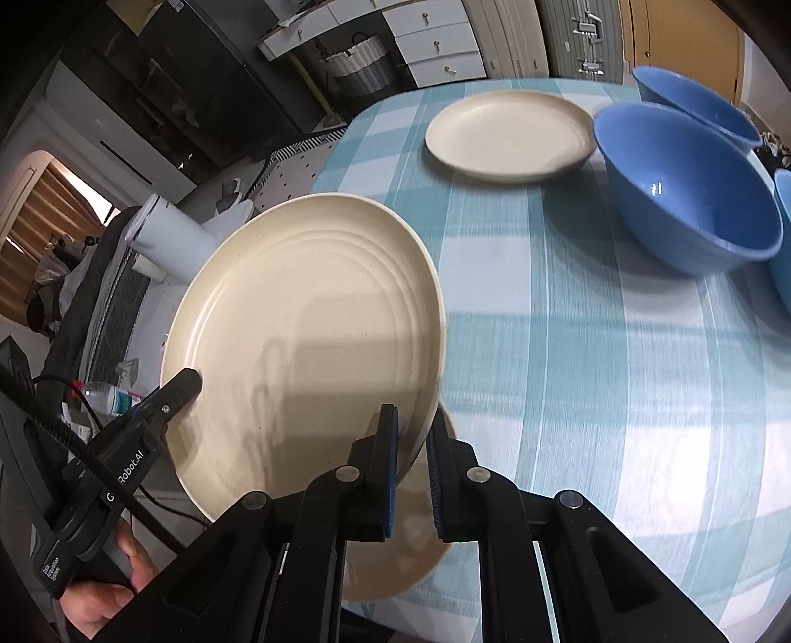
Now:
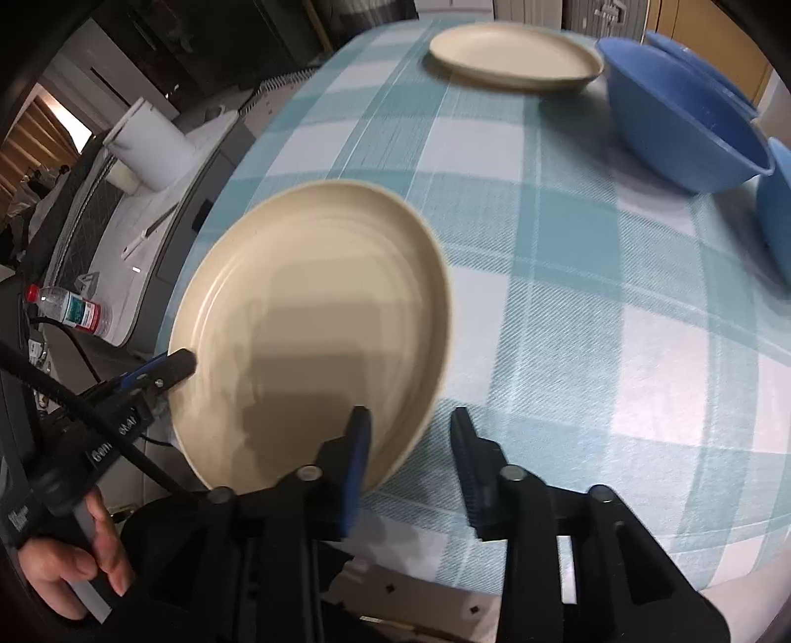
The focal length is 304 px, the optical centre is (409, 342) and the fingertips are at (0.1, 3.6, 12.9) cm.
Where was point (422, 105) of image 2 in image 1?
[429, 219]
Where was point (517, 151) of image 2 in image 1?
[526, 271]
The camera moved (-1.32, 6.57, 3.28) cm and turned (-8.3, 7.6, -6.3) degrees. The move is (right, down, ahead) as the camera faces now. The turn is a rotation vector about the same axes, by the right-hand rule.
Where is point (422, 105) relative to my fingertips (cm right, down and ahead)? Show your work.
Same point in image 1: (429, 219)
Lens distortion: too large to triangulate
Depth ≈ 21.2 cm
Right of the camera ≈ 1.2 cm
Down from the camera ≈ -21.4 cm
Offset = (right, down, depth) − fingertips = (1.2, -21.4, 21.2) − (0.1, 3.6, 12.9) = (1.1, -25.0, 8.3) cm
If I closed now, would that point be between the fingertips? no
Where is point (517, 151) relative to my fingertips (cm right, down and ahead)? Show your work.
Same point in image 1: (526, 271)
Lens distortion: too large to triangulate
Depth ≈ 18.1 cm
Right of the camera ≈ 7.9 cm
Down from the camera ≈ -14.1 cm
Offset = (right, down, depth) − fingertips = (7.9, -14.1, 18.1) − (0.1, 3.6, 12.9) = (7.8, -17.7, 5.2) cm
If I closed now, would that point be between the fingertips? no
